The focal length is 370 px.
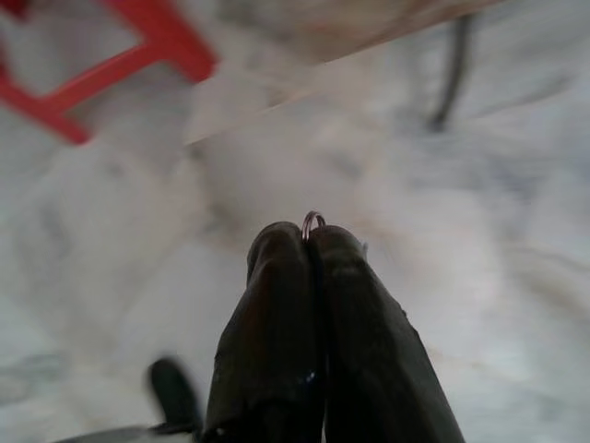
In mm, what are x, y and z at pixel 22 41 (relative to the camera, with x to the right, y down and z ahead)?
(-592, -384, 824)

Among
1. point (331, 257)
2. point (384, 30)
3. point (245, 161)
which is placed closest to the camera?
point (331, 257)

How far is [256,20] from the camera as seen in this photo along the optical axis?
0.754 metres

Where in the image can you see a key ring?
(313, 222)

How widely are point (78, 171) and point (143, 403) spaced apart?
474 mm

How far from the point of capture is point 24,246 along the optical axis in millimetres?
768

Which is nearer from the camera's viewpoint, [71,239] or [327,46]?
[327,46]

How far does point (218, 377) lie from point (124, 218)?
74.1cm

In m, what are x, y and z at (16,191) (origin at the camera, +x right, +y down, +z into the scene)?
(-0.582, -0.051, 0.788)

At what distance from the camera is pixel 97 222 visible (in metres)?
0.746

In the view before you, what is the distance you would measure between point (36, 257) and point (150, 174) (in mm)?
292

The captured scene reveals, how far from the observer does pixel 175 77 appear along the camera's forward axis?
0.766 m

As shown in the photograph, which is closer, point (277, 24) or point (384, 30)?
point (384, 30)

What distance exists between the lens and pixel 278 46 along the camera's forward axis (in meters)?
0.737

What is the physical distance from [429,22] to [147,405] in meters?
0.712

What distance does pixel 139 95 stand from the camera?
773 mm

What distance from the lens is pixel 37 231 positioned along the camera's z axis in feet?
2.517

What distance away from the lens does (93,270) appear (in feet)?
2.401
